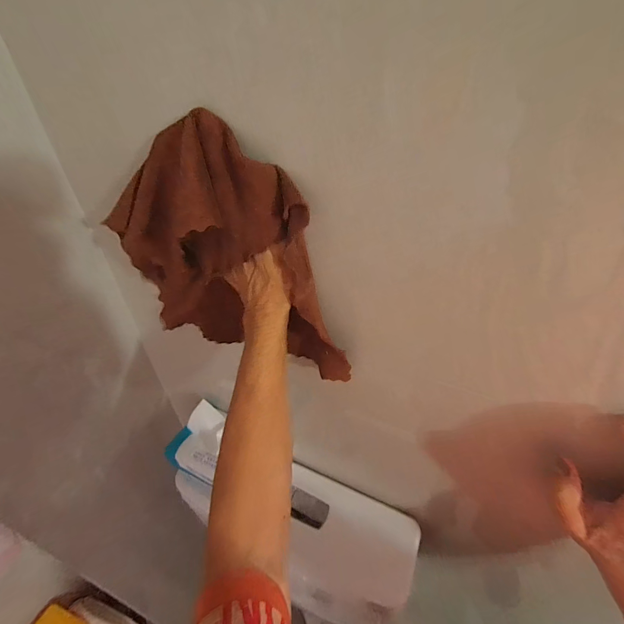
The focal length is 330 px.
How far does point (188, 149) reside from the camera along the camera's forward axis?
23.6 centimetres

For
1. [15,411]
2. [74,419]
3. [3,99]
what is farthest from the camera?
[74,419]

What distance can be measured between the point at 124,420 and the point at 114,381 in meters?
0.081

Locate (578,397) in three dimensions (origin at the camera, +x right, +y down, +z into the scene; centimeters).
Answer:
(34.1, 10.9, 42.5)

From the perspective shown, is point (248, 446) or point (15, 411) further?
point (15, 411)

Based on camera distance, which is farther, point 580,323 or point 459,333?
point 459,333

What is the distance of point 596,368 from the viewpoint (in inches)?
16.31

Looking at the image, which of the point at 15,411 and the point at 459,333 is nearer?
the point at 15,411

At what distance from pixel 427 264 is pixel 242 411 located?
1.257 ft

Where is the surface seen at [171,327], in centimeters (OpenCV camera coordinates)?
(-17.8, 1.9, 42.3)

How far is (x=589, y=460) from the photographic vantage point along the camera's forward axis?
0.254 metres

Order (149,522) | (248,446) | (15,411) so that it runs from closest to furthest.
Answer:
(248,446) → (15,411) → (149,522)

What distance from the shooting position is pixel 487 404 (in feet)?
1.601

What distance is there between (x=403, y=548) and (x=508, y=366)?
0.925ft

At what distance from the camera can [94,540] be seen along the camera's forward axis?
22.47 inches

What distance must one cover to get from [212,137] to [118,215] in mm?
123

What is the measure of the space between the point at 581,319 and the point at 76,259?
62.3cm

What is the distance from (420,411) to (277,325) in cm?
34.7

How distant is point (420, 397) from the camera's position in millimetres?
525

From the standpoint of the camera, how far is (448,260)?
0.510m

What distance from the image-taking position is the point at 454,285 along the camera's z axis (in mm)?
511

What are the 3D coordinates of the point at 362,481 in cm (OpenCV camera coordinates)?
(7.5, 25.3, 49.5)

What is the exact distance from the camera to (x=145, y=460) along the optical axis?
600 mm
